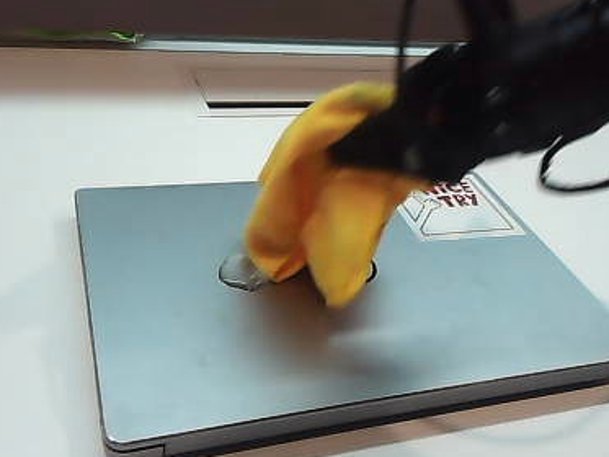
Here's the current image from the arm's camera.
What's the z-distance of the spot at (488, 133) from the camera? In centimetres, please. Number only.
34.6
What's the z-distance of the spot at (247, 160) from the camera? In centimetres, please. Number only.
62.1
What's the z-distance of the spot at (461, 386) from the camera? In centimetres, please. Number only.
40.9
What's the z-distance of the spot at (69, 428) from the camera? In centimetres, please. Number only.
37.9
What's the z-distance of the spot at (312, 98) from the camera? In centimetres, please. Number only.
74.2
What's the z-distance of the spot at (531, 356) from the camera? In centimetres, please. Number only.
43.5
